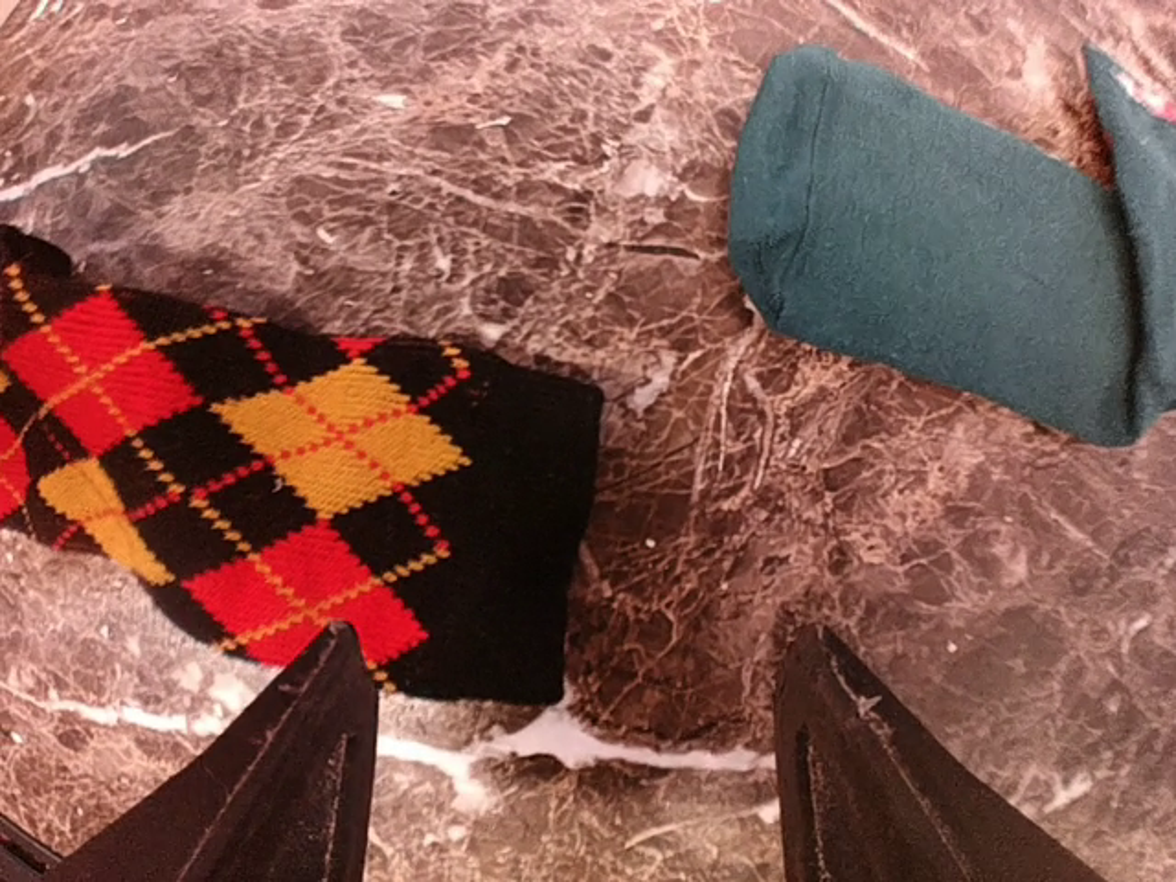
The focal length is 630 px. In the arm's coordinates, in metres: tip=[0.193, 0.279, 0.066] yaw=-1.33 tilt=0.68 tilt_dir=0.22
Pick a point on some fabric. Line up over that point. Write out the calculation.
Fabric: pixel (908, 237)
Spot straight below the gripper: (575, 596)
Error right in the picture ≈ 0.081 m
Error up in the picture ≈ 0.084 m
Picture right, in the arm's axes = (cos(yaw), sin(yaw)) = (cos(-1.33), sin(-1.33)) = (0.238, -0.971)
Picture up, in the arm's axes = (-sin(yaw), cos(yaw)) = (0.971, 0.238)
Move = error right * picture right + error up * picture up = 0.081 * (0.238, -0.971) + 0.084 * (0.971, 0.238) = (0.101, -0.059) m
Target = tip + move = (0.193, 0.279) + (0.101, -0.059) = (0.294, 0.220) m
Length of the move = sqrt(0.101^2 + (-0.059)^2) = 0.117 m
Lined up before moving (within 0.02 m)? 0.117 >= 0.02, so no
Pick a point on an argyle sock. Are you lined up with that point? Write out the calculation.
Argyle sock: pixel (291, 482)
Spot straight below the gripper: (575, 596)
Error right in the picture ≈ -0.062 m
Error up in the picture ≈ 0.025 m
Picture right, in the arm's axes = (cos(yaw), sin(yaw)) = (cos(-1.33), sin(-1.33)) = (0.238, -0.971)
Picture up, in the arm's axes = (-sin(yaw), cos(yaw)) = (0.971, 0.238)
Move = error right * picture right + error up * picture up = -0.062 * (0.238, -0.971) + 0.025 * (0.971, 0.238) = (0.010, 0.066) m
Target = tip + move = (0.193, 0.279) + (0.010, 0.066) = (0.203, 0.345) m
Length of the move = sqrt(0.010^2 + 0.066^2) = 0.067 m
Lined up (within 0.02 m)? 0.067 >= 0.02, so no
